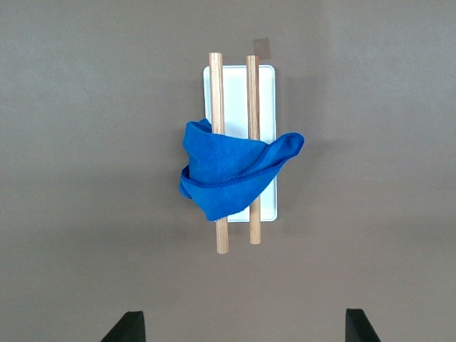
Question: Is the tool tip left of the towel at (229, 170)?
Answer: No

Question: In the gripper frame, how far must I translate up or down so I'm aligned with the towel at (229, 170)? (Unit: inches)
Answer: 2.4 in up

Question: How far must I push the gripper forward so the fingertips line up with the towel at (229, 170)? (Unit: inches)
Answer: 9.7 in

